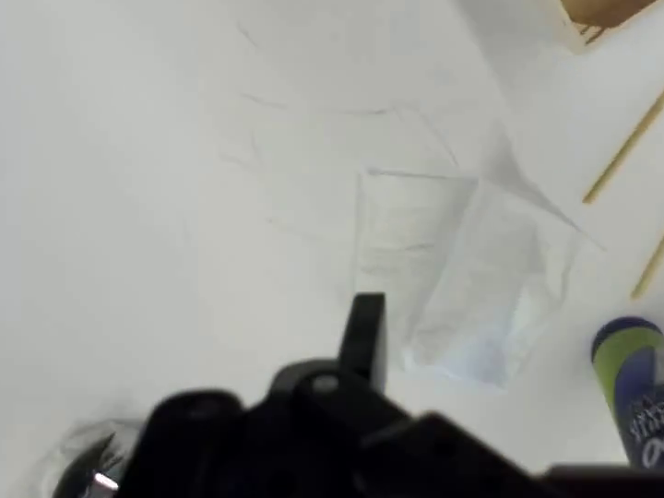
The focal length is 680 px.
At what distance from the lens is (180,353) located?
0.49 metres

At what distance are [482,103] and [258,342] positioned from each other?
0.720ft

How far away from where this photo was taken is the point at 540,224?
0.41 m

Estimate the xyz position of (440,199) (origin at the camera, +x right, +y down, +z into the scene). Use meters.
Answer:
(0.067, -0.031, 0.414)

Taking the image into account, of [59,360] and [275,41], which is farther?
[59,360]

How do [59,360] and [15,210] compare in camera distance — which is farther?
[59,360]

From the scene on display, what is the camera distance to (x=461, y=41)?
1.243 ft

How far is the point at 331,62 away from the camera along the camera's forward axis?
15.48 inches

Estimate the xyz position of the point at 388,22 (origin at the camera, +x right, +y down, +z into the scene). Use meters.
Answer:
(0.032, -0.128, 0.380)

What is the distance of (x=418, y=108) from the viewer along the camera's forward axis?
0.40m

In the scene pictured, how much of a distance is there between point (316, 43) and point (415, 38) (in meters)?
0.06

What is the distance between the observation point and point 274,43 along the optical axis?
394mm

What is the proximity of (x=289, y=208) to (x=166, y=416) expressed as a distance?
1.064 feet

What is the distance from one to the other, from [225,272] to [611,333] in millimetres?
258

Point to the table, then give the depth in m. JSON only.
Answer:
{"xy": [121, 138], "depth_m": 0.430}

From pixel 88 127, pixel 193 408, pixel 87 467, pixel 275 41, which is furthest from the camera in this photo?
pixel 87 467

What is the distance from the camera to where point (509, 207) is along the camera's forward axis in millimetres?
411

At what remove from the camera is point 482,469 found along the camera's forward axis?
8.6 centimetres
